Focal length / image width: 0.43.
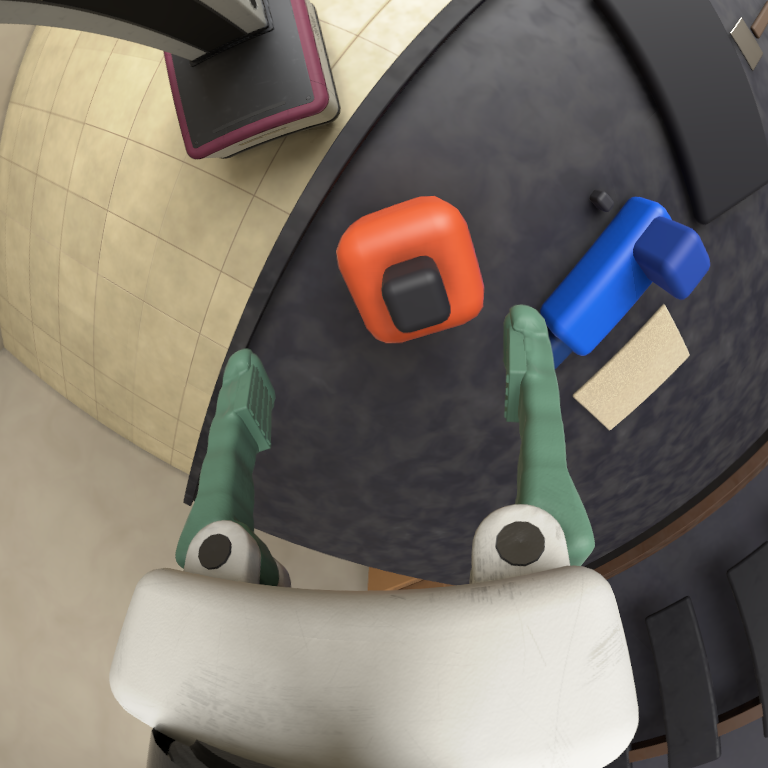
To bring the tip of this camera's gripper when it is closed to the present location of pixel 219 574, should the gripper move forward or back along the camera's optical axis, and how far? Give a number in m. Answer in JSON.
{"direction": "back", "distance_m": 0.080}

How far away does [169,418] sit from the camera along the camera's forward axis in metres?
1.476

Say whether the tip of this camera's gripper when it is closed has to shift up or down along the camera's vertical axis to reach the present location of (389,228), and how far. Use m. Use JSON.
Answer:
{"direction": "up", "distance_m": 0.080}

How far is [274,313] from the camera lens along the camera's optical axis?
30.2cm

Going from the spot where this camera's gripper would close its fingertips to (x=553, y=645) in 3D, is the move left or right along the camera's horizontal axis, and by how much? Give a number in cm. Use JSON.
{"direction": "right", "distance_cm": 2.3}

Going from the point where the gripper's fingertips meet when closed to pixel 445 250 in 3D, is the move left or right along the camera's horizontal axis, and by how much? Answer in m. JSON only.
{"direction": "right", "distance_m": 0.038}

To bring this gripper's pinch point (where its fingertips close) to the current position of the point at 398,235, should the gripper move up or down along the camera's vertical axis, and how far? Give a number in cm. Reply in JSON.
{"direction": "up", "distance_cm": 7.5}

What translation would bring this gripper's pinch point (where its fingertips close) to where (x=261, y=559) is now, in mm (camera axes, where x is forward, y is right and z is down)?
(-70, -27, 53)

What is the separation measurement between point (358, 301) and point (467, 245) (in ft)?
0.261

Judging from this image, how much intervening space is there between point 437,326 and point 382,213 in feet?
0.281

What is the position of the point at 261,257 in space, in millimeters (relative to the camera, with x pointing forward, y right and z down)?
(988, -409, -422)

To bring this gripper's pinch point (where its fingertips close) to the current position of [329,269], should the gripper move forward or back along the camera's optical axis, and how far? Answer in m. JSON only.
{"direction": "forward", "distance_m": 0.139}

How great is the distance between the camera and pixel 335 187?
230 millimetres

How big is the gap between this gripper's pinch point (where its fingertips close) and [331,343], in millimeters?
194

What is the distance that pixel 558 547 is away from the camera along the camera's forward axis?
0.048m

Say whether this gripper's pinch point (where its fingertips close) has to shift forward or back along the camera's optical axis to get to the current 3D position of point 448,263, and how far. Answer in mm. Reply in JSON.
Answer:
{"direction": "forward", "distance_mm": 51}

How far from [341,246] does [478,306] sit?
0.098 metres

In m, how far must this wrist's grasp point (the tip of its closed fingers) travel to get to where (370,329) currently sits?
0.094

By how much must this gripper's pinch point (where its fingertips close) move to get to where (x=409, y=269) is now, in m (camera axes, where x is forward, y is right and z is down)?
(0.034, 0.015, -0.049)

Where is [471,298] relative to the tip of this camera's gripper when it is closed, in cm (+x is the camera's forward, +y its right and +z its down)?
(6.6, 5.8, -4.3)
